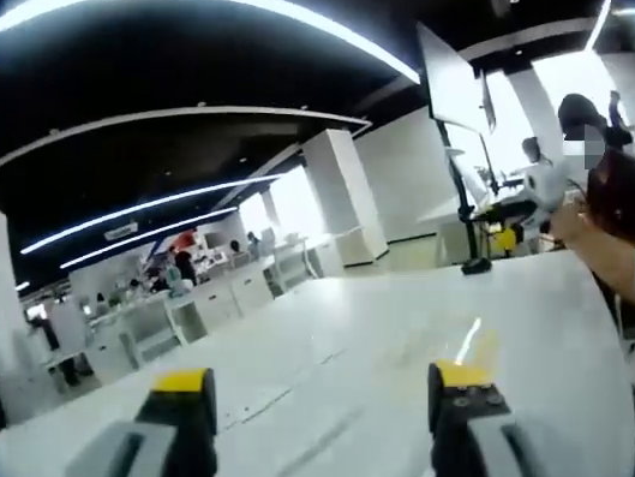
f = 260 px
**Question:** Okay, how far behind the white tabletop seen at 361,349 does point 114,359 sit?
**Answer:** 3.1 ft

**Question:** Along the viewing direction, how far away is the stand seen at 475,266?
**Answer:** 2.1 ft

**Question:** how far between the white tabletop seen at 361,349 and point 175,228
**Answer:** 21.9 ft

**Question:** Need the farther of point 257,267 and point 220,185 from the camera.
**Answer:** point 220,185

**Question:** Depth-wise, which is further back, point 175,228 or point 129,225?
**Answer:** point 175,228

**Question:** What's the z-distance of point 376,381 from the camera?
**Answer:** 1.2 ft

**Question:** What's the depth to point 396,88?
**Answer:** 12.6 ft

